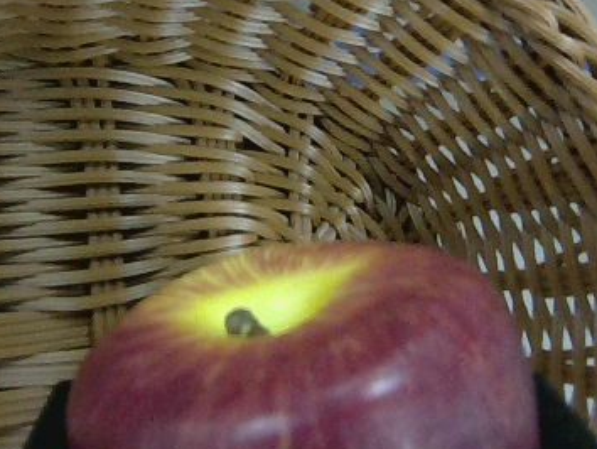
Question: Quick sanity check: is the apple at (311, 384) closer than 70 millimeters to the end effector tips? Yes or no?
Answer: yes

